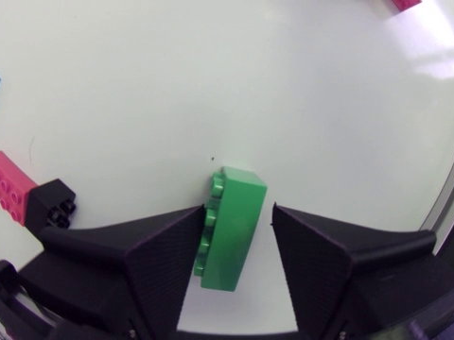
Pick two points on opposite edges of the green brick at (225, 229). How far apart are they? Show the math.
Real size ≈ 2.0 cm
Endpoints: (204, 224), (252, 235)
Apparent size = √((252 - 204)² + (235 - 224)²) = 49 px
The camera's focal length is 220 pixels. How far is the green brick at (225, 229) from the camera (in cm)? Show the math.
Depth = focal length · real size / apparent size = 220 · 2.0 / 49 = 9.0 cm
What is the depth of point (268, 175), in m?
0.126
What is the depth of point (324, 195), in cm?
13.3
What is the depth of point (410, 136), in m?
0.140
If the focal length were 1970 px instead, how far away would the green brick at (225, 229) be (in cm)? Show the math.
Depth = focal length · real size / apparent size = 1970 · 2.0 / 49 = 80.4 cm
